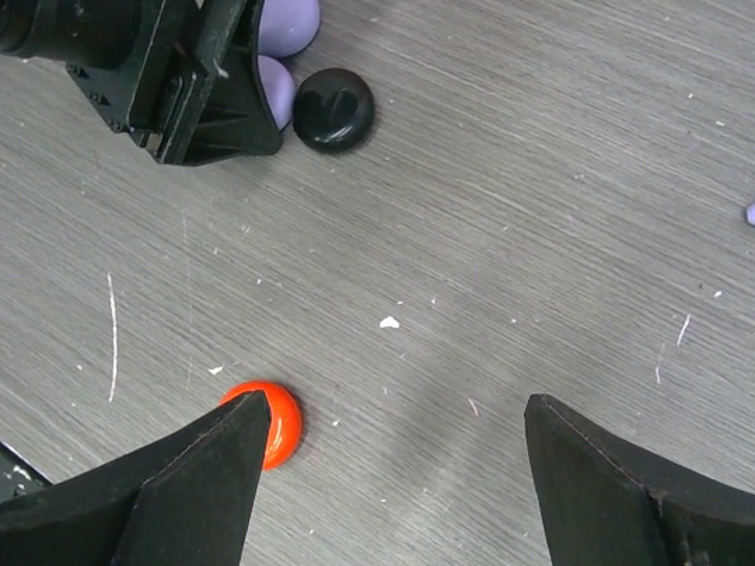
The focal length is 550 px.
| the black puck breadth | 2 in |
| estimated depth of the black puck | 12 in |
